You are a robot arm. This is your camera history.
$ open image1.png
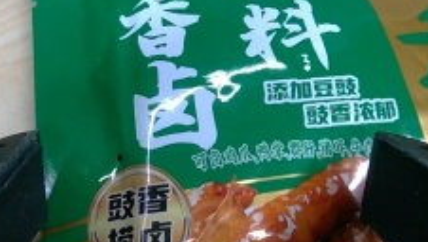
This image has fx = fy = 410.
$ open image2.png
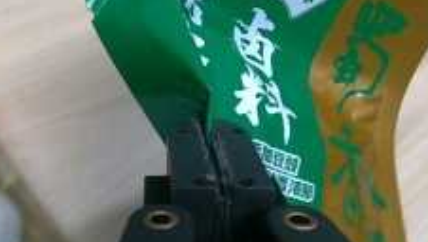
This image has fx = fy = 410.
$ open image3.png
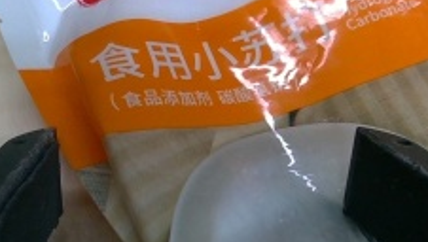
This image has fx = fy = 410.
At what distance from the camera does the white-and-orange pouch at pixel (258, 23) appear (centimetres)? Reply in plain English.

Looks like 12.5 centimetres.

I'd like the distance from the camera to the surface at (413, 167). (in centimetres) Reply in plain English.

It's 7.9 centimetres away.

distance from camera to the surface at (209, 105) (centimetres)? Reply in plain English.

Roughly 10.8 centimetres.

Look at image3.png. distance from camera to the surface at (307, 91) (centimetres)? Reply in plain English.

It's roughly 11.5 centimetres from the lens.

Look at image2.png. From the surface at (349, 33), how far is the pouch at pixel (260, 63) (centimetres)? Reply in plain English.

Estimated: 4.0 centimetres.

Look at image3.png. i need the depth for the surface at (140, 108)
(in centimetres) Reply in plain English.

It's roughly 10.8 centimetres from the lens.

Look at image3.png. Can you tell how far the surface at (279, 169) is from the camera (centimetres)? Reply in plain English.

Looks like 9.8 centimetres.

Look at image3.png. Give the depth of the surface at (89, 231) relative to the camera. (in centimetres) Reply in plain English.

Somewhere near 11.3 centimetres.

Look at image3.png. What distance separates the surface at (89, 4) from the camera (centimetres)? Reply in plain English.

Maybe 12.8 centimetres.

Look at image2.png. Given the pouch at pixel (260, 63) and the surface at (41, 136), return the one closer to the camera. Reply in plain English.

The pouch at pixel (260, 63) is nearer the lens.

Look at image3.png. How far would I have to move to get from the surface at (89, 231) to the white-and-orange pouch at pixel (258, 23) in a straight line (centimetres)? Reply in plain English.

Somewhere around 7.8 centimetres.

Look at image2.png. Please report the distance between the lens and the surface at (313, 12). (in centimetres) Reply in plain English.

That's 16.2 centimetres.

